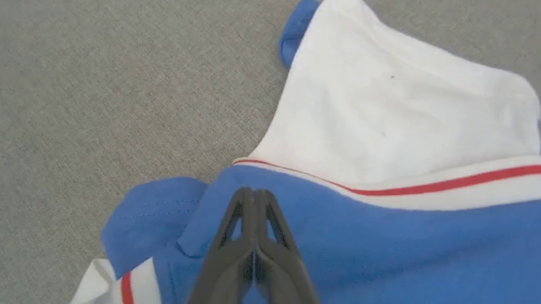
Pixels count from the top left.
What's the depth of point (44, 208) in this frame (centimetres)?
17.4 cm
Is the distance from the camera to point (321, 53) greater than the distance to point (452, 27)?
no
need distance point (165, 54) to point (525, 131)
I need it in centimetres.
19.5 cm
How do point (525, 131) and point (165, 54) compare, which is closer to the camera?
point (525, 131)
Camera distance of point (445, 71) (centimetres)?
18.6 cm
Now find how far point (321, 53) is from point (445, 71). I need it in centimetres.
6.8 cm
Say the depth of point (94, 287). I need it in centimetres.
15.6 cm
